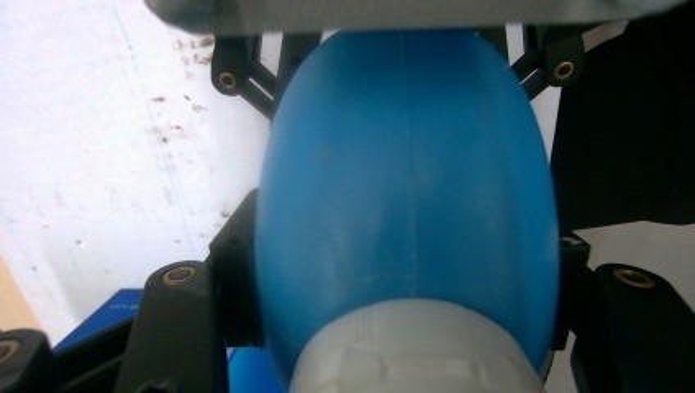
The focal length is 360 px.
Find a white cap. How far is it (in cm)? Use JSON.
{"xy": [417, 351], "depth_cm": 5.1}
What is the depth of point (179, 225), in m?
0.313
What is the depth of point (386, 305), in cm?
6.1
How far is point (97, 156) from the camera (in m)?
0.293
